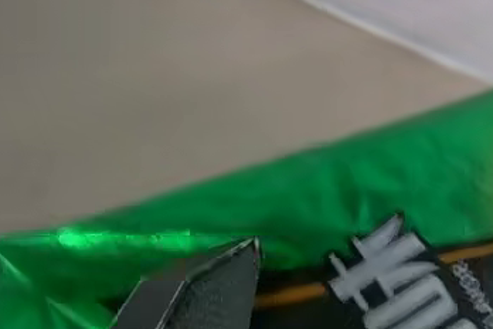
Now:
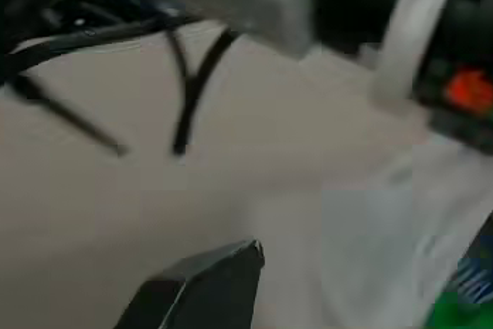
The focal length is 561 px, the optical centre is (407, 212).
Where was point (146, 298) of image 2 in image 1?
on the gripper
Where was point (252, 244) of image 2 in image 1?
on the gripper
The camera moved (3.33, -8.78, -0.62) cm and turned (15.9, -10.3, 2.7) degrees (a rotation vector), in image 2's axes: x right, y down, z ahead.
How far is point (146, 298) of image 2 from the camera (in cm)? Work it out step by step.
Match in image 1: it moves with the camera, so can't triangulate
Depth by eye ≈ 7.1 cm
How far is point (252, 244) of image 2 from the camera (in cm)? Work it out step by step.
Match in image 1: it moves with the camera, so can't triangulate
Depth by eye ≈ 9.9 cm
